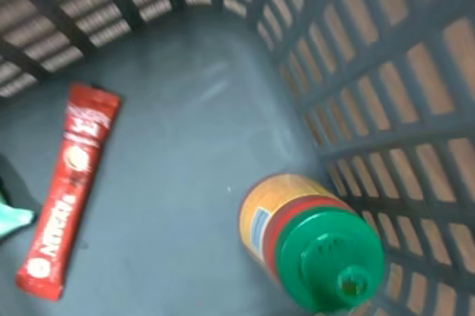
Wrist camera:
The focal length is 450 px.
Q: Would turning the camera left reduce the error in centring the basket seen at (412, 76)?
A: No.
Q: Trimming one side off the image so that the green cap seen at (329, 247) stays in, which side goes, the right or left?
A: Left.
